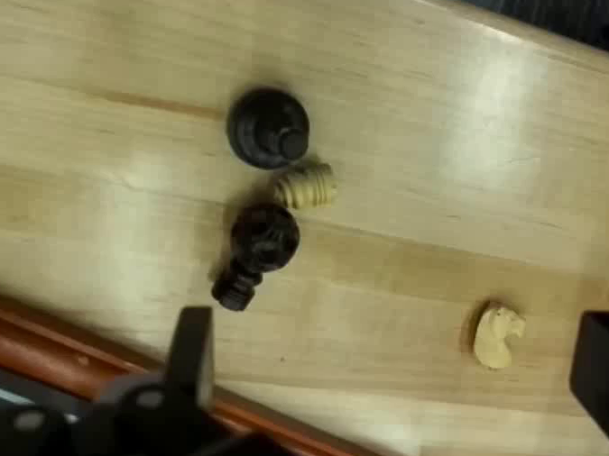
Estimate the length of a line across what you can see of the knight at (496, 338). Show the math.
Physical span ≈ 3.0 cm
Endpoints: (486, 366), (508, 308)
Span in pixels = √((508 - 486)² + (366 - 308)²) = 62 px
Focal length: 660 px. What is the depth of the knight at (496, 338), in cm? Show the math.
Depth = focal length · physical span / span in pixels = 660 · 3.0 / 62 = 31.9 cm
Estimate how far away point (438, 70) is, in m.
0.264
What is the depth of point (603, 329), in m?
0.147
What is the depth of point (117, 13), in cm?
22.6
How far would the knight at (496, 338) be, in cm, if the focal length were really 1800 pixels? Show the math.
Depth = focal length · physical span / span in pixels = 1800 · 3.0 / 62 = 87.1 cm
